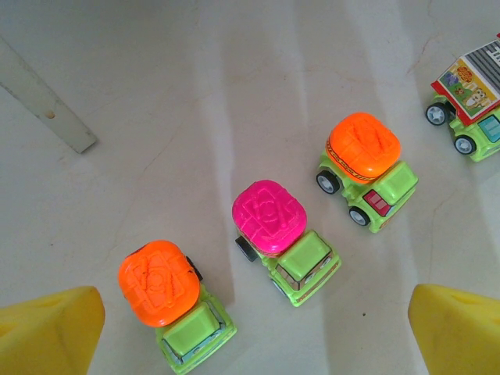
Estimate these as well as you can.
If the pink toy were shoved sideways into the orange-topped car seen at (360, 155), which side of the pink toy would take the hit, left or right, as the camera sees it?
right
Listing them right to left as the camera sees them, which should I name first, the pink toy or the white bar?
the pink toy
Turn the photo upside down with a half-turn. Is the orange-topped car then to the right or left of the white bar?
left
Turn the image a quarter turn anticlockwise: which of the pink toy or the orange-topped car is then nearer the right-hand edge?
the pink toy
